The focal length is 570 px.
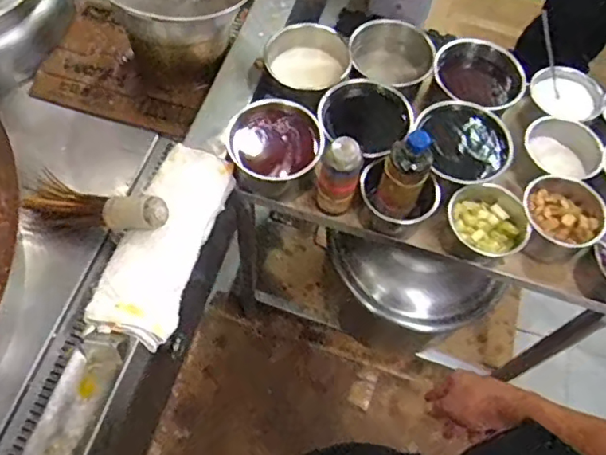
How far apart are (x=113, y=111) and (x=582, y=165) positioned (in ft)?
2.798

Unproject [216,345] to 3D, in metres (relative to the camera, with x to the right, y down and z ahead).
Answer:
(-0.242, 0.319, 1.600)

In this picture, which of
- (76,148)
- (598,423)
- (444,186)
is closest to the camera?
(598,423)

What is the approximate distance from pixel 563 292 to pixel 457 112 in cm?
32.9

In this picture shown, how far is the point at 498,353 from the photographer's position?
1.601 meters

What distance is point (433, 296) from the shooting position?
4.270ft

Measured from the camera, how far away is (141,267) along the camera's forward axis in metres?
0.855

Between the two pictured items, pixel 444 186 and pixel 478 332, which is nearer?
pixel 444 186

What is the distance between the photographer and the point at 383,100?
972 mm

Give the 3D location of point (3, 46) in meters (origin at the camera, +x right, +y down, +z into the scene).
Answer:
(-0.575, -0.345, 1.022)

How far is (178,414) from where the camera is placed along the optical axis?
157.1 centimetres

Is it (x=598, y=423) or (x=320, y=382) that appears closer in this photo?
(x=598, y=423)

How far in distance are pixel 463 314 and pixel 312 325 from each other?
0.451 meters

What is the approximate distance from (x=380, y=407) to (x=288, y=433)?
0.256 metres

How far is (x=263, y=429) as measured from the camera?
161.2cm

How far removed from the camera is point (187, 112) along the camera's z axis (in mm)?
1035

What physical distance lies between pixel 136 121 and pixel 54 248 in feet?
0.914

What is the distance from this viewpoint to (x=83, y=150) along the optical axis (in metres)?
1.037

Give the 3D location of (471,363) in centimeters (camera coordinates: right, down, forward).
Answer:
(44.2, 35.3, 160.0)

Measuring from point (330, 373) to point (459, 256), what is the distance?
2.574 ft

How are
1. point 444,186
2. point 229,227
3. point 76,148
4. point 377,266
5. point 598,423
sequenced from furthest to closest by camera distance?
1. point 229,227
2. point 377,266
3. point 76,148
4. point 444,186
5. point 598,423

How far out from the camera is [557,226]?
933mm
